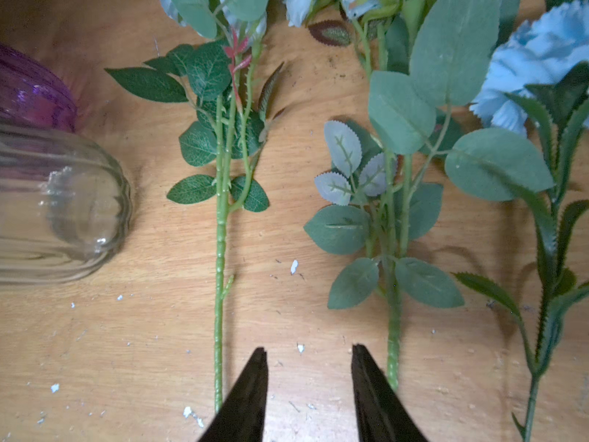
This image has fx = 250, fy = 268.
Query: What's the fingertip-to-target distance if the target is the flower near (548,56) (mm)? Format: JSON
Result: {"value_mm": 152}
